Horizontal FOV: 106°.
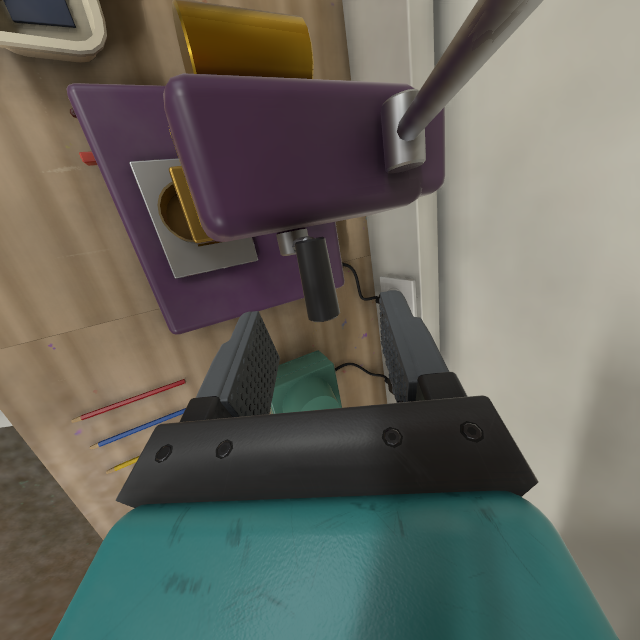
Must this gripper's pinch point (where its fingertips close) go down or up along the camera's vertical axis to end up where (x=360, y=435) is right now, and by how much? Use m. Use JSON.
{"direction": "down", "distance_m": 0.024}

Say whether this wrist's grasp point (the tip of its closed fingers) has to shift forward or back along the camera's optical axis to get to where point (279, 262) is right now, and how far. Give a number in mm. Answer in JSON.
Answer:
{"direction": "forward", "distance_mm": 202}

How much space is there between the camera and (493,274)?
327mm

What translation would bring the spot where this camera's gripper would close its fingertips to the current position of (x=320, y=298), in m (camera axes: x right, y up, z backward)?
(-0.002, 0.018, -0.014)

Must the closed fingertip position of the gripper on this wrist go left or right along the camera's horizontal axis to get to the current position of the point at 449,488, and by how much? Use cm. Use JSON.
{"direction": "right", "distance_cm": 2.4}

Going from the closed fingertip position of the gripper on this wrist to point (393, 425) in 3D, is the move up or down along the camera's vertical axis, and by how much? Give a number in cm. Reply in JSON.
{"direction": "down", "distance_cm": 2.1}

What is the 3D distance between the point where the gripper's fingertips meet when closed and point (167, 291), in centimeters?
24.4

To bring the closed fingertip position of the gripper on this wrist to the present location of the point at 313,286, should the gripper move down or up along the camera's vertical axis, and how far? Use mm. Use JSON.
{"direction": "up", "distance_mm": 25}

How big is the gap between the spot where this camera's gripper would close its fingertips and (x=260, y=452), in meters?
0.078

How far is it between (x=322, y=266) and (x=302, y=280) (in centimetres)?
1.6

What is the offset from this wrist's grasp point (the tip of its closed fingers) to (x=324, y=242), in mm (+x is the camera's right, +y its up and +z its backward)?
(1, 50, -10)

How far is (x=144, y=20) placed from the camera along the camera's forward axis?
10.80 inches

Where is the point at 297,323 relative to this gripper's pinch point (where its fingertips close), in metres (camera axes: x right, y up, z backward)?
(-0.044, -0.002, -0.312)

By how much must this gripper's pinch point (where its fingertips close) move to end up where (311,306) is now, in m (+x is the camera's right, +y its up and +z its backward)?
(-0.007, 0.013, -0.018)

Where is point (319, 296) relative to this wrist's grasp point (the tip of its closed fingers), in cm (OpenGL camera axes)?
(-0.2, 1.9, -1.4)

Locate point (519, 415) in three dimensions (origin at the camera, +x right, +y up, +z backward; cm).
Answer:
(29.5, -14.1, -35.4)

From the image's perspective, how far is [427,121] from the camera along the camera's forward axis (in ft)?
0.340

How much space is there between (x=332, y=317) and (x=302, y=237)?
0.054 meters

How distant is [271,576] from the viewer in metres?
0.043

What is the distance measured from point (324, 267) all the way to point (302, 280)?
0.63 inches
